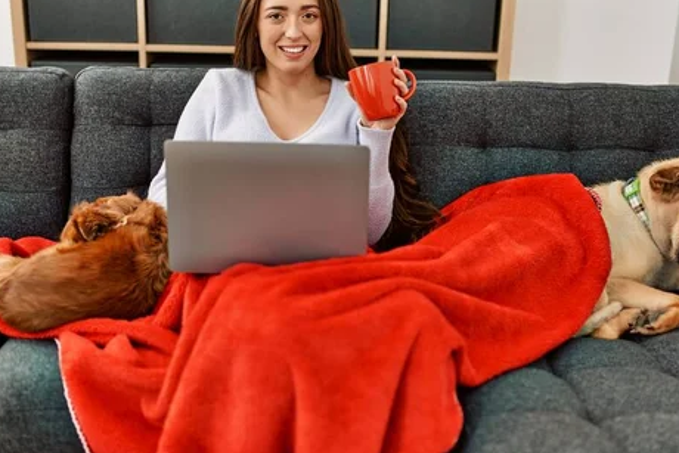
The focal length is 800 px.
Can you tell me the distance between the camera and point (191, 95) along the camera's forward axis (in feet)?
6.66

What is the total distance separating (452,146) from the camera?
204 cm

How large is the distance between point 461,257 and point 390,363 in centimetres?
34

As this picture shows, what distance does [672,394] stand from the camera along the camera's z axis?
1.42m

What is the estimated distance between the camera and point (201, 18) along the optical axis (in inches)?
118

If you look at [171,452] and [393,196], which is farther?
[393,196]

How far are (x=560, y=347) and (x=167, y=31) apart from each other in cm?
204

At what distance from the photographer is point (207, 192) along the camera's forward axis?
1406 mm

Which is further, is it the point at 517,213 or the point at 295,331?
the point at 517,213

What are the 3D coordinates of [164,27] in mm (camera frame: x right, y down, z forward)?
(-666, -759, 3022)

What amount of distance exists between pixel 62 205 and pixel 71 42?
3.97 feet

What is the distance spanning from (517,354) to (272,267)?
490mm

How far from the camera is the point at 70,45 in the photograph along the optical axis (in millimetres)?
3026

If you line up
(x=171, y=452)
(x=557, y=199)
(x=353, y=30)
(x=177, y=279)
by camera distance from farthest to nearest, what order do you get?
(x=353, y=30) > (x=557, y=199) > (x=177, y=279) > (x=171, y=452)

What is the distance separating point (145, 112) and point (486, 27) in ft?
5.12

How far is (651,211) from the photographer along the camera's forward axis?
1.85 metres

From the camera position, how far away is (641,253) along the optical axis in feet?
6.08

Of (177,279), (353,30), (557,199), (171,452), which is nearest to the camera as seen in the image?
(171,452)

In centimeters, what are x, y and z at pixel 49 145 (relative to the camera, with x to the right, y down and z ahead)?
(-74, -21, 203)

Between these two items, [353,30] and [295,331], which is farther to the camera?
[353,30]

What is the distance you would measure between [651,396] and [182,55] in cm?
238

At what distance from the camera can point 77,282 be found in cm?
155

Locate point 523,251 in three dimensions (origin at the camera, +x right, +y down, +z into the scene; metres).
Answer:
(0.38, 0.05, 1.67)
